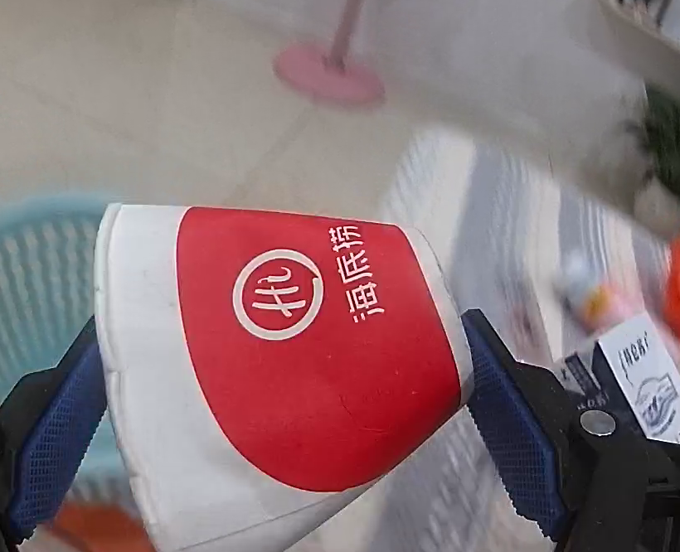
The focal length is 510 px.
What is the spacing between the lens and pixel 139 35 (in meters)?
1.391

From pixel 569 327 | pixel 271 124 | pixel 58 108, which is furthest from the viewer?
pixel 271 124

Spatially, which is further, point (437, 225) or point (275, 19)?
point (275, 19)

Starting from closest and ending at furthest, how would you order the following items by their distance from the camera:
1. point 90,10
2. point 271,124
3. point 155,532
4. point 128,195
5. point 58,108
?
point 155,532 < point 128,195 < point 58,108 < point 271,124 < point 90,10

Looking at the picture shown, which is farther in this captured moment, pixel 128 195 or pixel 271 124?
pixel 271 124

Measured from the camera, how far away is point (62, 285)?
0.483 meters

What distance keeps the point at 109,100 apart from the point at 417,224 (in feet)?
3.201

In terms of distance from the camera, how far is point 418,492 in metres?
0.286

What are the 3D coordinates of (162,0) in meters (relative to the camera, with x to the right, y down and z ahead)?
(-0.658, -1.021, 1.631)

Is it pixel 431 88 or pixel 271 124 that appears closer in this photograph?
pixel 271 124

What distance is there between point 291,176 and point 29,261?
0.748 m

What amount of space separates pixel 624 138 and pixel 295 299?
6.145ft

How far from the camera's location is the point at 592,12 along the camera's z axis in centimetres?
136.1

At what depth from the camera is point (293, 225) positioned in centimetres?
11.0

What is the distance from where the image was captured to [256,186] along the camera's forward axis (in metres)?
1.066

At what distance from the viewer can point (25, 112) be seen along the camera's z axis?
97.8 centimetres

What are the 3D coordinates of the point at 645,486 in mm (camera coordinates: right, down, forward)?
(47, 34, 63)

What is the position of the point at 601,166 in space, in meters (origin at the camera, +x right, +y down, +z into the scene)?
(0.973, -0.363, 1.680)

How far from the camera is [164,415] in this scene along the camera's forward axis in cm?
8.9

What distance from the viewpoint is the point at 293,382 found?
0.095 m

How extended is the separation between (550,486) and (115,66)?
144.8 centimetres

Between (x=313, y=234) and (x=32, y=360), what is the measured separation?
537 millimetres

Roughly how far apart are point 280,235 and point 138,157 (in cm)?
101.1
